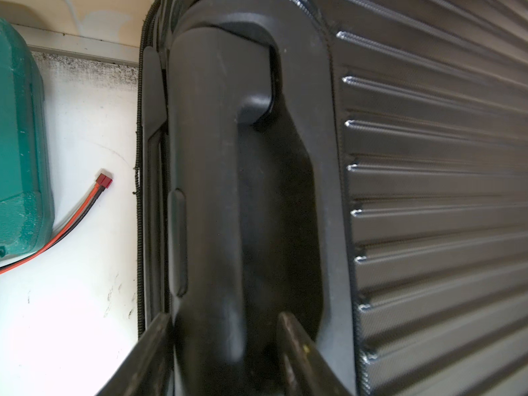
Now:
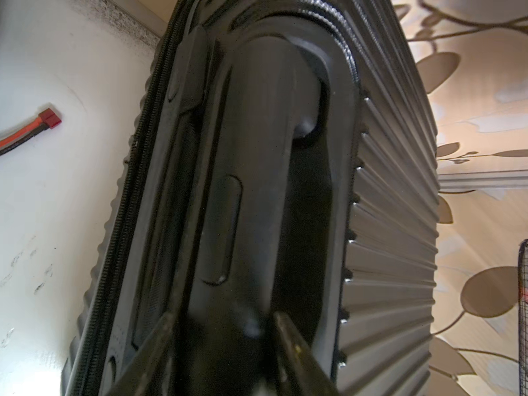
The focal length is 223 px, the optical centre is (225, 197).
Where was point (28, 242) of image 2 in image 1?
[114, 280]
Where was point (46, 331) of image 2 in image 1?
hidden
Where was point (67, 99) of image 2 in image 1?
[112, 160]
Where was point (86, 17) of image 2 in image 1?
[108, 87]
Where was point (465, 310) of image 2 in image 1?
out of view
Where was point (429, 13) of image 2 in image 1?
out of view
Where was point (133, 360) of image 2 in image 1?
on the gripper
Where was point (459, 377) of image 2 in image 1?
out of view
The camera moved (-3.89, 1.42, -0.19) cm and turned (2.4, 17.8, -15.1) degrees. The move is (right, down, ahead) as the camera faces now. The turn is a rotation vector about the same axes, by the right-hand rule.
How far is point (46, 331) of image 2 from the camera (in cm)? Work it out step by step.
Match in image 1: hidden, so can't triangulate
Depth: about 20.3 cm
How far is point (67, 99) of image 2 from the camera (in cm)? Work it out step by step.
Match in image 1: (112, 160)
Lens distortion: small, but non-square pixels can throw off triangulation
Depth: about 21.2 cm
